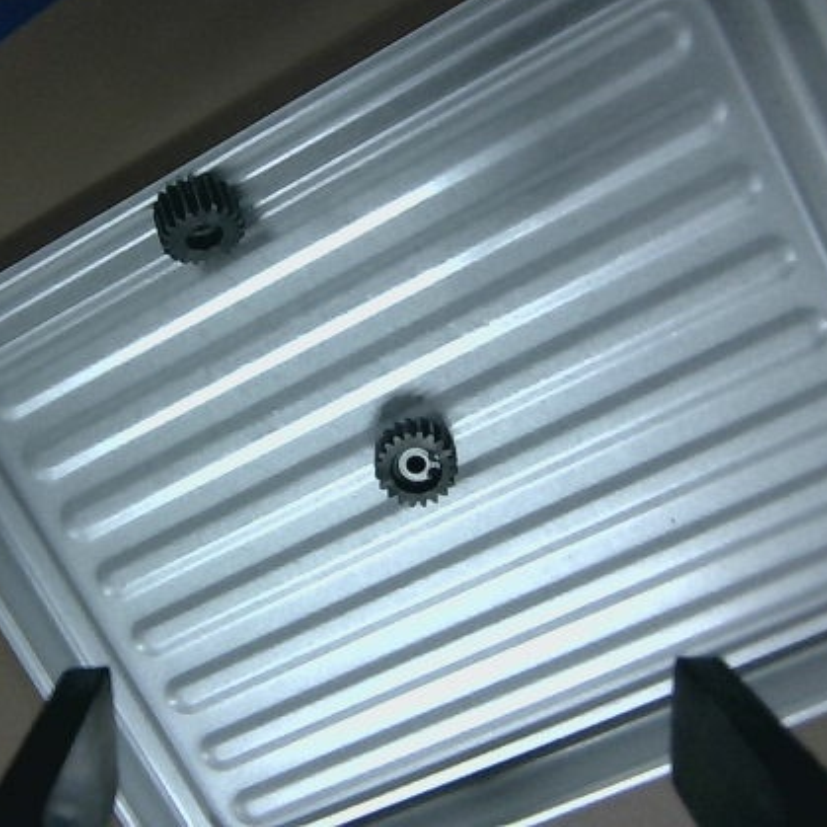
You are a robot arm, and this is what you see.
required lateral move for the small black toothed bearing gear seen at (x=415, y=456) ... Right
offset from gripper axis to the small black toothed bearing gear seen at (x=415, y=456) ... 1 cm right; 2 cm up
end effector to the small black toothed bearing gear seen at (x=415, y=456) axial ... 8 cm
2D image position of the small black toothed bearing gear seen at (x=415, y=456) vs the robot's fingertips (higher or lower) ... Higher
